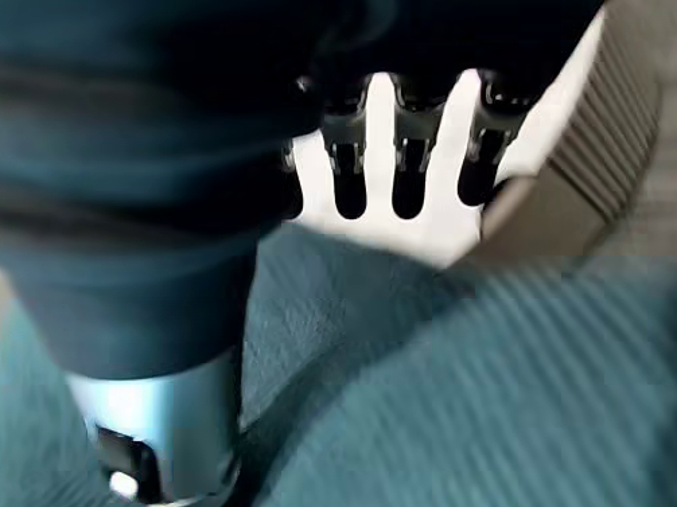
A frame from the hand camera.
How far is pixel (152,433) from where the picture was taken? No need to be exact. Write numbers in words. Seven centimetres.
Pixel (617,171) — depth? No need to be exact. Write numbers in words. Fifty-five centimetres.
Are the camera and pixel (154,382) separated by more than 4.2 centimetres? Yes.
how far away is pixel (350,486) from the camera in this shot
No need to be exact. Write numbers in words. Nine centimetres.
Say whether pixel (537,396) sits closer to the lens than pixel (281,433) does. Yes.
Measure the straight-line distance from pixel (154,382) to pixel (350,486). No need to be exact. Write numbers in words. Five centimetres.
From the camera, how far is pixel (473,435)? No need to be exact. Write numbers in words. Eight centimetres.
